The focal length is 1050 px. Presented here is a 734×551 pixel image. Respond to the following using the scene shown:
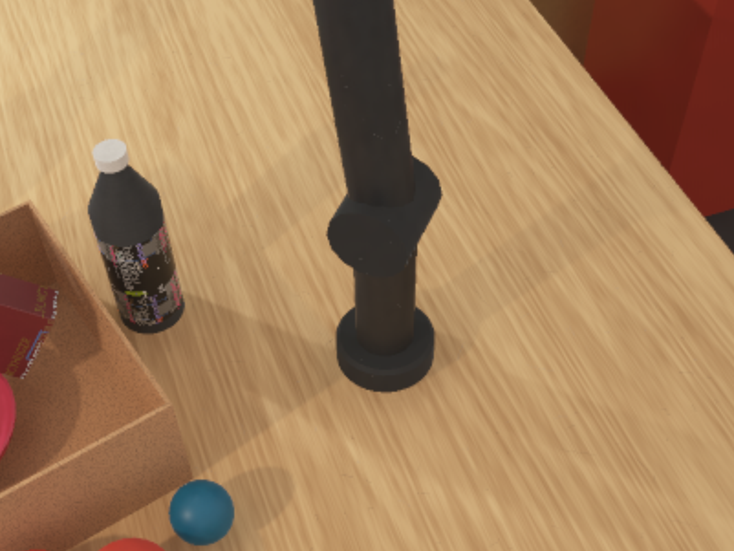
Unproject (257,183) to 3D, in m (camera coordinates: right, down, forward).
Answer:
(-0.125, -0.104, 1.202)

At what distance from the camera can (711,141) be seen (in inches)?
73.01

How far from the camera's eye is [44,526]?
857mm

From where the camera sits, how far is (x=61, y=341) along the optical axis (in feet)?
3.448

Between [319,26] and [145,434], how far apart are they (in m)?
0.359

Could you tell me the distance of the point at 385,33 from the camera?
746 mm

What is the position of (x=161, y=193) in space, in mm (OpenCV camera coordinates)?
(-234, -94, 1196)

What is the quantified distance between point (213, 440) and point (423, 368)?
0.688ft

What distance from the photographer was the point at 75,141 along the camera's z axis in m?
1.258

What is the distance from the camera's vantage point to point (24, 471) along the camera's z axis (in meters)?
0.949

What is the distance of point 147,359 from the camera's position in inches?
40.86

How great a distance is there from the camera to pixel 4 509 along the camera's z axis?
0.811m
